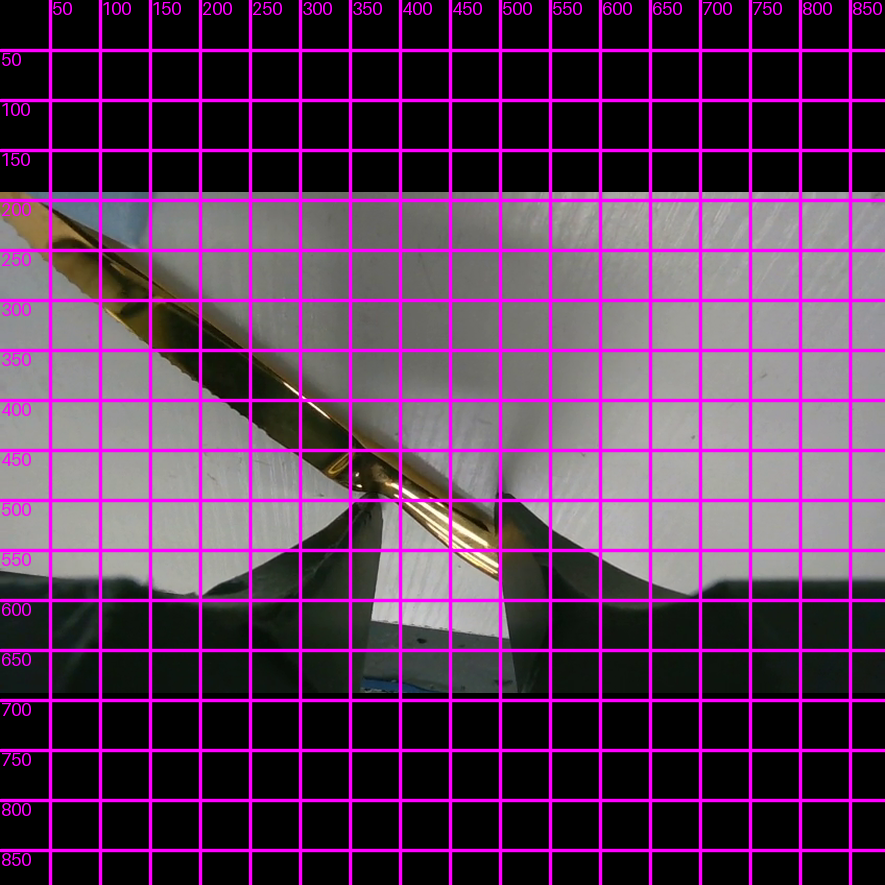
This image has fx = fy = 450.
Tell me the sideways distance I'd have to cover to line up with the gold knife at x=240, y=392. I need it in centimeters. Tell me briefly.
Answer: 5.5 cm left, roughly.
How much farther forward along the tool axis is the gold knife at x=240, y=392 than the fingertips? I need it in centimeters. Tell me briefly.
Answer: Estimated 1.0 cm.
